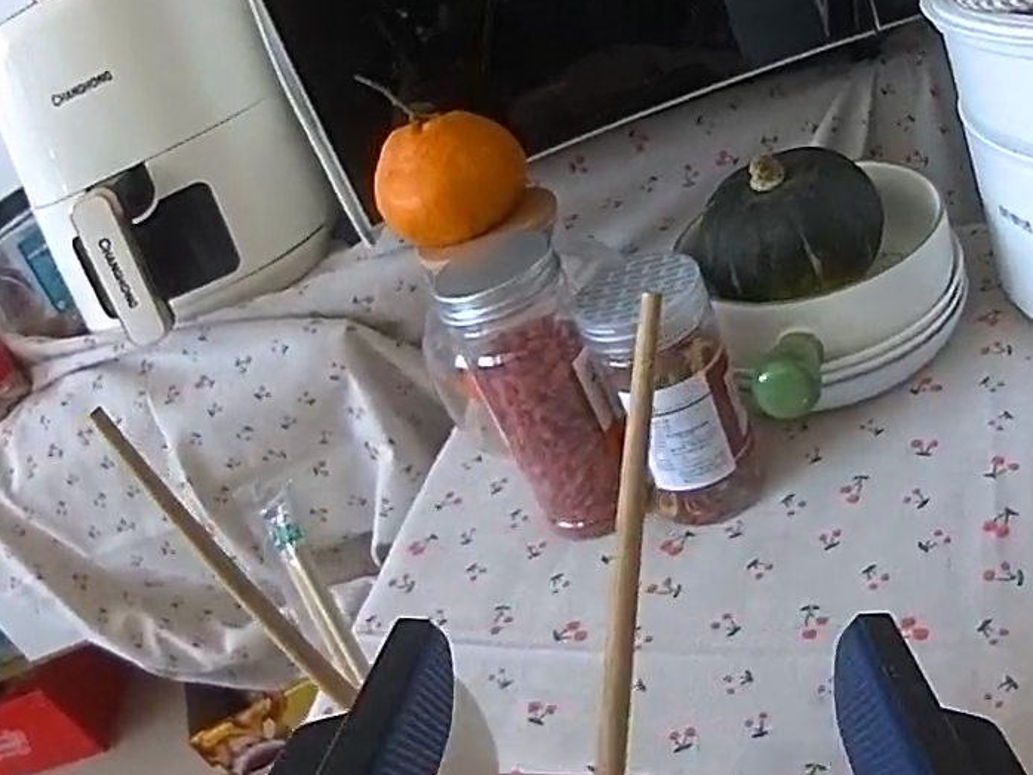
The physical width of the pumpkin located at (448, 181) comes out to 8.0 centimeters.
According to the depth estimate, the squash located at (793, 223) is 43.8 centimeters from the camera.
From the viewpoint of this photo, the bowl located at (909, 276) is 41.8 centimeters away.
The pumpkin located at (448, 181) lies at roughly 44.7 centimeters from the camera.
